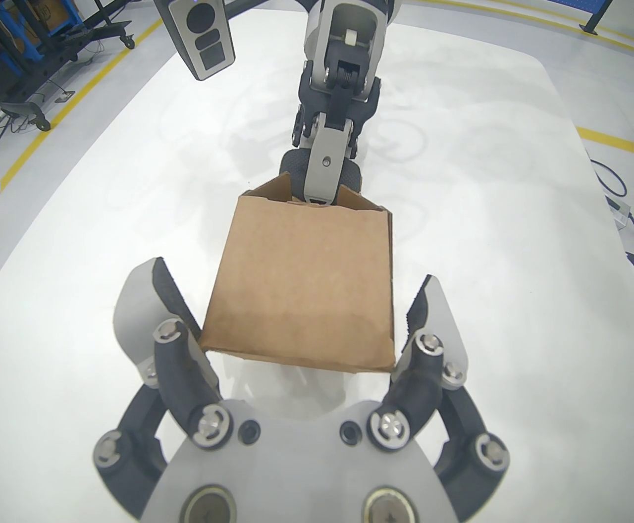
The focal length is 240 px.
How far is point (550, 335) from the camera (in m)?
0.173
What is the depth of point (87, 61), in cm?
165.1
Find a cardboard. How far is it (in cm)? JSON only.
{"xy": [302, 289], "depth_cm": 10.3}
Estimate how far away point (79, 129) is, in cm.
127.6
